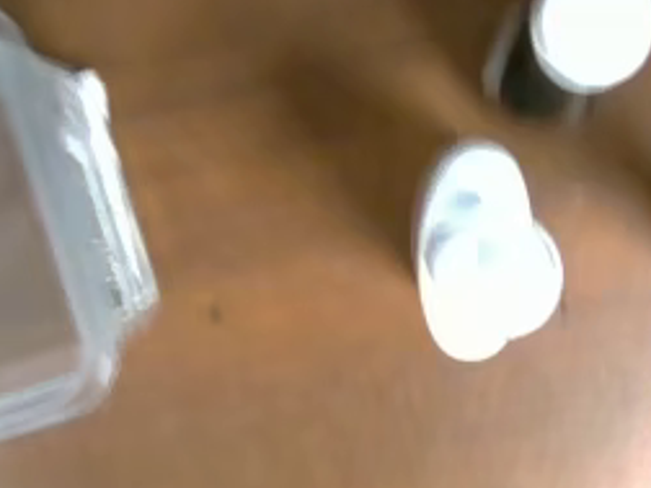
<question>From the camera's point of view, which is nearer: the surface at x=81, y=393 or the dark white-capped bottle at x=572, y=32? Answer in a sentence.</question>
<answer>That would be the dark white-capped bottle at x=572, y=32.</answer>
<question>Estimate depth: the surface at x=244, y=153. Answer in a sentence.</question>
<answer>The camera is 34.2 cm from the surface at x=244, y=153.</answer>
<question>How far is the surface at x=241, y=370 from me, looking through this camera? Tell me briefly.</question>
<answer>35.2 cm or so.</answer>
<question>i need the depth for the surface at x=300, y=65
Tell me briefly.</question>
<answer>About 33.6 cm from the camera.</answer>
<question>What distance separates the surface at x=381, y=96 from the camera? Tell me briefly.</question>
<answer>Maybe 33.5 cm.</answer>
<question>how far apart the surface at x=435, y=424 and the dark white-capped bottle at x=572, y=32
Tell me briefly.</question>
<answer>Looks like 18.2 cm.</answer>
